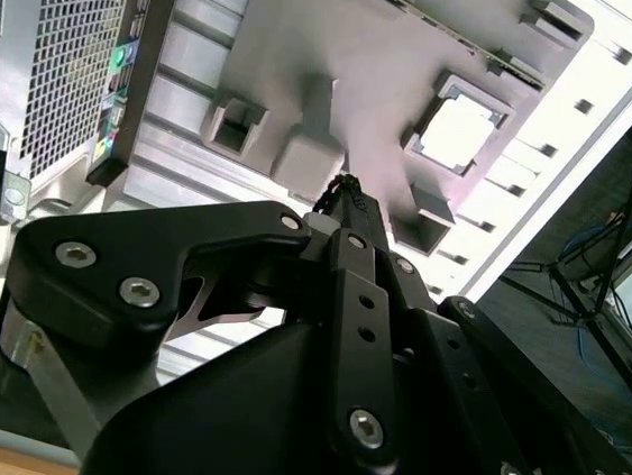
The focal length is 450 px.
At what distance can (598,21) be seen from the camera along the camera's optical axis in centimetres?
30.2

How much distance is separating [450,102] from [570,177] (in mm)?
132

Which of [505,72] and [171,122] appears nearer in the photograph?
[505,72]

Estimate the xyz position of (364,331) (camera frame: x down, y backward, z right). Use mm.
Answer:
(18, -87, 9)

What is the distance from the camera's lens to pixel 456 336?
0.325 feet

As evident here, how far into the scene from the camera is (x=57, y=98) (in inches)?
8.92

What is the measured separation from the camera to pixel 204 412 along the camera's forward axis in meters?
0.063

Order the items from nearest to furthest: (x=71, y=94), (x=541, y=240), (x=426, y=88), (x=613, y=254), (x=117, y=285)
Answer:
(x=117, y=285)
(x=71, y=94)
(x=426, y=88)
(x=613, y=254)
(x=541, y=240)

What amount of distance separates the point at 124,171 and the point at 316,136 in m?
0.204

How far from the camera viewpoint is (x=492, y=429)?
0.075 meters

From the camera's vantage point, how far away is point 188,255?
3.52 inches

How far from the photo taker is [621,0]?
0.295 meters

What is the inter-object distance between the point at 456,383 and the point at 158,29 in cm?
30.4

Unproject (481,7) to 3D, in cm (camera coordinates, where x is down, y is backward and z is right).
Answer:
(-15.4, -29.5, 11.1)

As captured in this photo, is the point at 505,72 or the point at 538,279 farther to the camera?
the point at 538,279

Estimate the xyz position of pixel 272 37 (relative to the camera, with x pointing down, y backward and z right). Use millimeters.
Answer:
(-140, -311, -31)

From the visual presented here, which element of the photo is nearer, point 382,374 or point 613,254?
point 382,374

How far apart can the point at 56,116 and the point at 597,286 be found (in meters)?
1.503

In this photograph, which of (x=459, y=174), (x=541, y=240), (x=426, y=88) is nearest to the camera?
(x=426, y=88)

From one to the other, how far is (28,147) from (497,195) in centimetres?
33.5

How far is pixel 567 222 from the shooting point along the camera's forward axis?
132.7 cm

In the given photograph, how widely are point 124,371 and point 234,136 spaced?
0.271 m

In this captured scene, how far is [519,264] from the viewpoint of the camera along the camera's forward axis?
129.4cm
